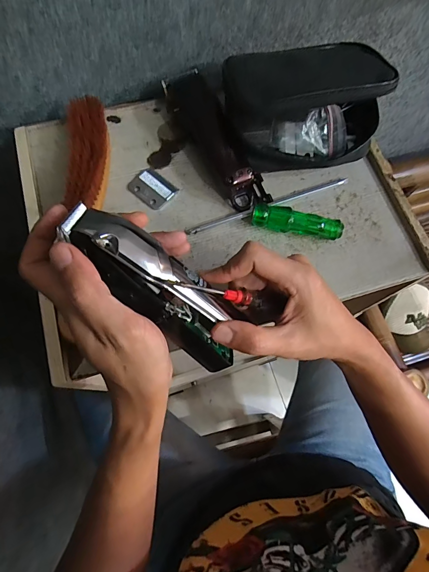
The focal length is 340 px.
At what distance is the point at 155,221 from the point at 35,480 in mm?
568

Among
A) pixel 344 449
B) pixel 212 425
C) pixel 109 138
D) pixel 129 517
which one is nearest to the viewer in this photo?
pixel 129 517

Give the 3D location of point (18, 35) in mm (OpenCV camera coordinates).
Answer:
(-194, -248, 333)

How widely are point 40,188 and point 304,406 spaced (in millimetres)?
591

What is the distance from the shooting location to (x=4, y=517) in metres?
0.516

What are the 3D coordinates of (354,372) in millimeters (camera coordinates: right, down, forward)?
(128, 79, 309)

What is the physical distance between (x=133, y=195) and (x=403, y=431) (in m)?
0.362

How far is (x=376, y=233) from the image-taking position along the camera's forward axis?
362 mm

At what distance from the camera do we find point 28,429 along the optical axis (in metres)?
0.665

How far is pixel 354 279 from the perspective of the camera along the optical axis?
13.56 inches

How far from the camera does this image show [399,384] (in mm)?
302

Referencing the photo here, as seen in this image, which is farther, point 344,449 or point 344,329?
point 344,449

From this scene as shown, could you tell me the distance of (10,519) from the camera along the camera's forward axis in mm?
529

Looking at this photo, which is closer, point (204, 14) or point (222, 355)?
point (222, 355)

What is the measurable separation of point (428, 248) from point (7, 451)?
2.278 feet

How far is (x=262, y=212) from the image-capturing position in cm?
34.5

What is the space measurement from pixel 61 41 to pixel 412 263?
43.3 cm

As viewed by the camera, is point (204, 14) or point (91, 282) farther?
point (204, 14)

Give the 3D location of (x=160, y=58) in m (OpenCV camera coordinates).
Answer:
(-0.064, -0.269, 0.399)

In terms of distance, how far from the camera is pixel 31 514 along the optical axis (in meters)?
0.578

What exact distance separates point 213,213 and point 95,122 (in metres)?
0.156

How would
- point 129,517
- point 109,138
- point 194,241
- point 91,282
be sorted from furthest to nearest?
point 109,138 → point 194,241 → point 129,517 → point 91,282

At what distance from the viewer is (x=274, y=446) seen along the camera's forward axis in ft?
2.005
